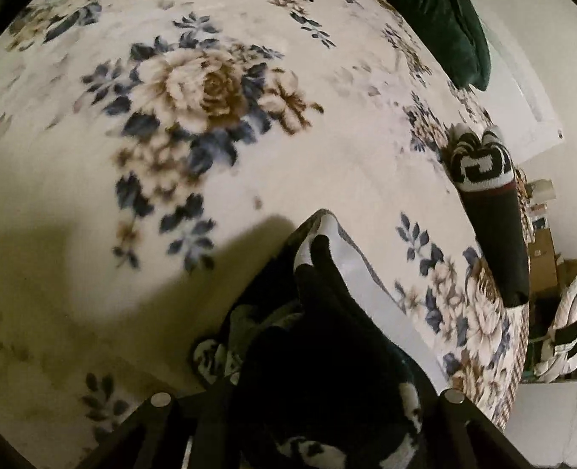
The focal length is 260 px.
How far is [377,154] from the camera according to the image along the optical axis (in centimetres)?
28.4

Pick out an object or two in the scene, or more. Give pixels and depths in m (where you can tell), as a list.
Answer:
- floral bedspread (171, 140): 0.167 m
- dark green pillow (448, 26)

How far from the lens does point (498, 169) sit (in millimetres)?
318

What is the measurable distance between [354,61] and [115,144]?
0.349 metres

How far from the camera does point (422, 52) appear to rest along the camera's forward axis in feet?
2.051

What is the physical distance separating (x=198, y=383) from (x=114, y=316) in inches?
2.65

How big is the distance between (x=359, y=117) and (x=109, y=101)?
0.865 ft

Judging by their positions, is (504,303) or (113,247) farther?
(504,303)

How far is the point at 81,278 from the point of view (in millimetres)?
120

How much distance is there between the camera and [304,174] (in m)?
0.220

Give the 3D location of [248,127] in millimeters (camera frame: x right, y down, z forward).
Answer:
(-33, -88, 202)

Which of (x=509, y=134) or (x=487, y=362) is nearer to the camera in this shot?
(x=487, y=362)

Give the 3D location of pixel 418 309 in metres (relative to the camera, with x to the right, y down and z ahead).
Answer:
(0.145, 0.081, 0.259)

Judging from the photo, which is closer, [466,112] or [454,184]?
[454,184]

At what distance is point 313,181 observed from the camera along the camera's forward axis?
0.733 feet

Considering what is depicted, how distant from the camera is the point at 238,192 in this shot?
0.185 metres

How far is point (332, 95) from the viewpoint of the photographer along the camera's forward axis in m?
0.273

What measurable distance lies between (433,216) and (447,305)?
0.396ft
